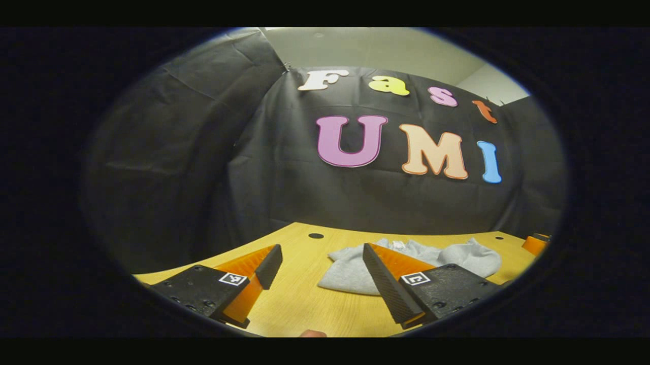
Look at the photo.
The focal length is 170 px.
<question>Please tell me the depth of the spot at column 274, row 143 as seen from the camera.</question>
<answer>About 74.9 cm.</answer>
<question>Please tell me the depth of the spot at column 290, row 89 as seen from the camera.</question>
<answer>About 74.9 cm.</answer>
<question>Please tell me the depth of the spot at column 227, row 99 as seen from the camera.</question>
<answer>About 56.3 cm.</answer>
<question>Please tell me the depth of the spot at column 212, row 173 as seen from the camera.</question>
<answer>About 64.2 cm.</answer>
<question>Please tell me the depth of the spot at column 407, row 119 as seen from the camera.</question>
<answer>About 64.4 cm.</answer>
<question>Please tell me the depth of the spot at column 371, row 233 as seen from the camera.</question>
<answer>About 63.4 cm.</answer>
